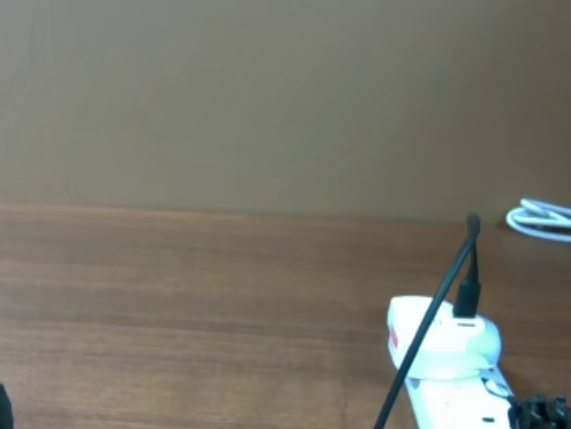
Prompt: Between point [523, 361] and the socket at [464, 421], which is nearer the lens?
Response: The socket at [464, 421] is the nearer one.

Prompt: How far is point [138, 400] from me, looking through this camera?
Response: Roughly 35 centimeters.

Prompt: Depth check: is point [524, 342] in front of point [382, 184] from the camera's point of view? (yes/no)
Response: Yes.

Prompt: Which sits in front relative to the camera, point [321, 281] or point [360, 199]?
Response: Point [321, 281], it seems.

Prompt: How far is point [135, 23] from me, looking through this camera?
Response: Close to 56 centimeters.

